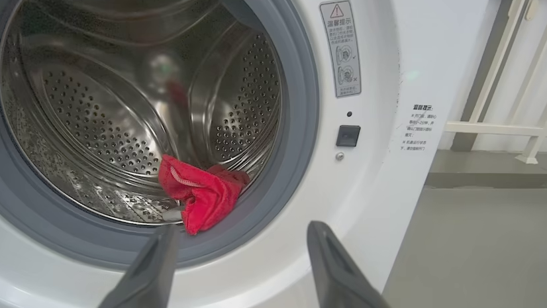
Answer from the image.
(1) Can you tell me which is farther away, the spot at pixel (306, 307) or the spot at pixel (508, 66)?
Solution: The spot at pixel (508, 66), I'd say.
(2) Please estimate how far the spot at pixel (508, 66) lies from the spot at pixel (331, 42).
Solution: approx 50.8 in
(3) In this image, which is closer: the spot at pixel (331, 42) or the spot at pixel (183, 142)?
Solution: the spot at pixel (331, 42)
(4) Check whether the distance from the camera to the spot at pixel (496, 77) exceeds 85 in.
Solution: No
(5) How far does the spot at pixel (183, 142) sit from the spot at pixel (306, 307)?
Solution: About 15.7 in.
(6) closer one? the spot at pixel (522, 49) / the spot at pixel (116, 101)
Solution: The spot at pixel (116, 101) is the nearer one.
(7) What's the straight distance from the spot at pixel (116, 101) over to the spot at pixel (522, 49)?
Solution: roughly 54.0 in
